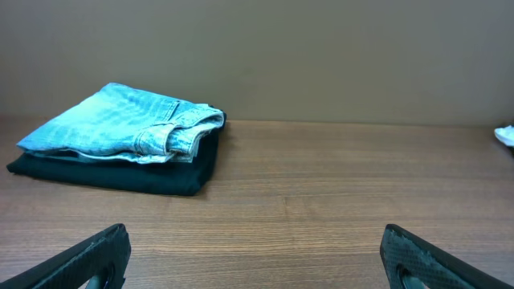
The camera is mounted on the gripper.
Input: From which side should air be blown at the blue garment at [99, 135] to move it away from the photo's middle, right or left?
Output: Right.
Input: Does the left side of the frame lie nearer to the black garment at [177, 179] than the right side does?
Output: Yes.
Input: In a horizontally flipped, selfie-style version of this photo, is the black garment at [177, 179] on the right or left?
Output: Right.
